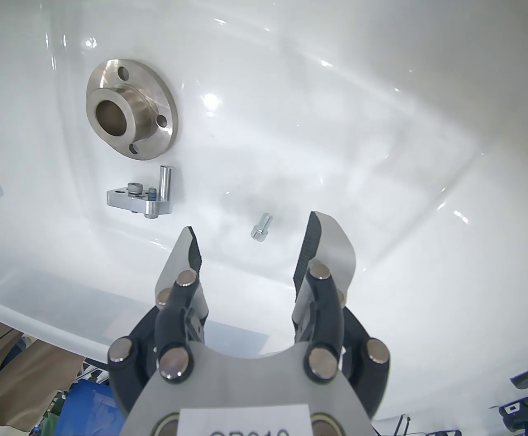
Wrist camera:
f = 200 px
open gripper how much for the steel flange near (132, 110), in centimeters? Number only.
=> 6.3
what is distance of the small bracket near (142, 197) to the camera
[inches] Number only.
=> 5.9
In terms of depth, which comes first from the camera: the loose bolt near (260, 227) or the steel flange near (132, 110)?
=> steel flange
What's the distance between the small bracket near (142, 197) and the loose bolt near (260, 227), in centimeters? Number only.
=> 9.5
